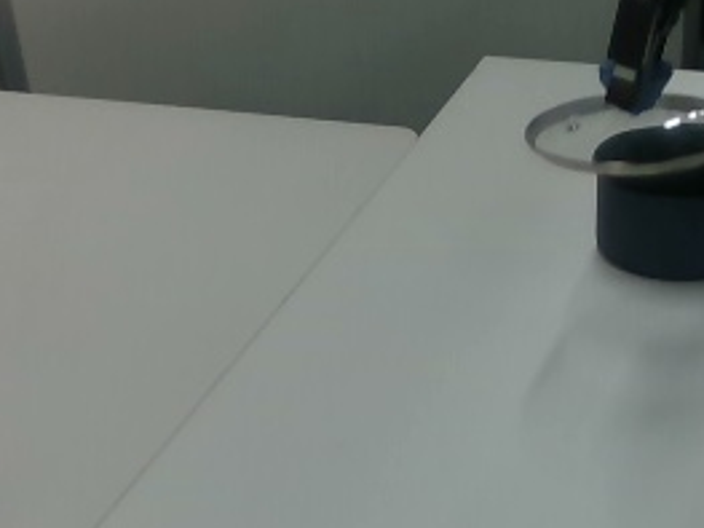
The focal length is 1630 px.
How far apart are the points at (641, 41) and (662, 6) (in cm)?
4.2
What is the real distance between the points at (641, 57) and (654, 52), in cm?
9.9
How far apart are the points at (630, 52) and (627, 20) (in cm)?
2.7
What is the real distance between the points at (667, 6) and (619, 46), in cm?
4.5
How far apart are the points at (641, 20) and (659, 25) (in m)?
0.038
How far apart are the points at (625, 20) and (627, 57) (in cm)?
3.1
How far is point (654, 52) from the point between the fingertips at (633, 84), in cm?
3.5
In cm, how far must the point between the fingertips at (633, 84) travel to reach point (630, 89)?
4.2
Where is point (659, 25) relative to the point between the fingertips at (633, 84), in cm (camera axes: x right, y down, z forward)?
0.9, -2.4, -7.2
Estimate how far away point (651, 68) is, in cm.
127.7
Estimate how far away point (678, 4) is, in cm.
122.8
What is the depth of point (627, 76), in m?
1.209
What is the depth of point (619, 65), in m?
1.206
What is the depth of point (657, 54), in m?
1.269
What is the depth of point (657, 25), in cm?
118.7
